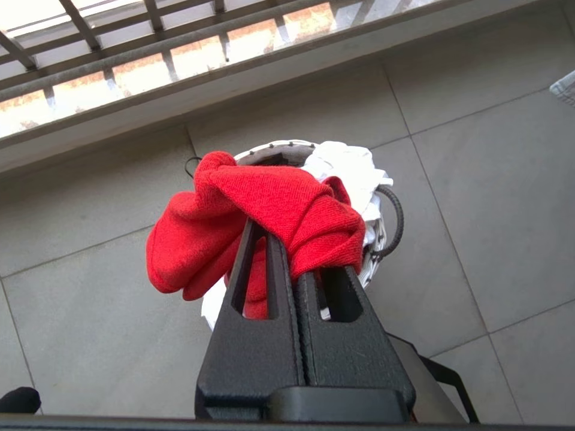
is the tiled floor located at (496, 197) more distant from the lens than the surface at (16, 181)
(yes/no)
Yes
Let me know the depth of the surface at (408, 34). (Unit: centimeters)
113.2
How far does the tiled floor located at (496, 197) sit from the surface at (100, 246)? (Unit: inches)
45.9
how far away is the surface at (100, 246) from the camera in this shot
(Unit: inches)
41.9
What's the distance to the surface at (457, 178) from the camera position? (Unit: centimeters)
120.5
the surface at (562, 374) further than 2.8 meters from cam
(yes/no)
No
